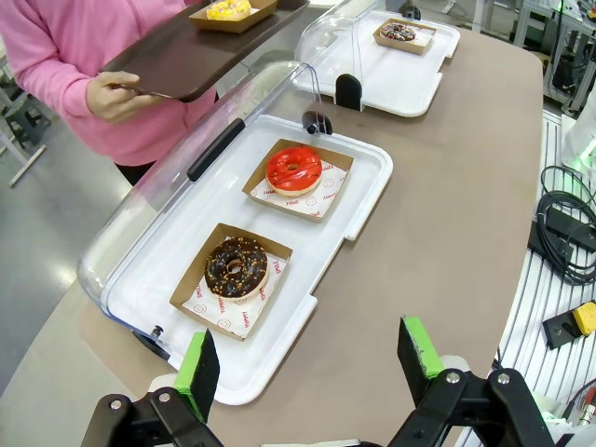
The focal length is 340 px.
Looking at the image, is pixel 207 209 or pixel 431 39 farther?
pixel 431 39

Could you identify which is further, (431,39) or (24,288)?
(24,288)

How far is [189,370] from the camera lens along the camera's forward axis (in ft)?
0.343

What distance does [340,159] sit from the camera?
0.548m

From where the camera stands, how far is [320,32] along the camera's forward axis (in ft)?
1.822

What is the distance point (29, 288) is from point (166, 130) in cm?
178.3

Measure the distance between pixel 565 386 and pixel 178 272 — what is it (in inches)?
28.56

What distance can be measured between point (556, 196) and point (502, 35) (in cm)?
252.2

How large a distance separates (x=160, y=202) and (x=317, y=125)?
0.316m

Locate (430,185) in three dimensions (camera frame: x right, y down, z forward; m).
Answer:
(0.221, -0.071, 0.528)

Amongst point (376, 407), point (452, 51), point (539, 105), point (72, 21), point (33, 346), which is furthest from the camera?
point (33, 346)

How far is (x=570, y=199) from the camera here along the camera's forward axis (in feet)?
2.038

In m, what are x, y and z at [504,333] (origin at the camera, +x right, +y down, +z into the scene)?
(0.379, 0.194, 0.517)

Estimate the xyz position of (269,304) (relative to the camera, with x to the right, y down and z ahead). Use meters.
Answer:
(-0.039, 0.103, 0.450)

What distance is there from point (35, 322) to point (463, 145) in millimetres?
2186

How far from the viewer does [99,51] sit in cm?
49.2

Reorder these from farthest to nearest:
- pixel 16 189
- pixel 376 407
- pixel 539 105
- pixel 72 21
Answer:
pixel 16 189 → pixel 539 105 → pixel 72 21 → pixel 376 407

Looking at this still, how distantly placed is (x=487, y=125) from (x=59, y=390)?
201.2 cm

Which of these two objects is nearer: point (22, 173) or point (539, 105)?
point (539, 105)

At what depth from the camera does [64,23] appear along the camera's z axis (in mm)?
416

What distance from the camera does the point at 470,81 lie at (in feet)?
2.181

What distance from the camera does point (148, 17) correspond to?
0.515 metres

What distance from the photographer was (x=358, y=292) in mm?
453
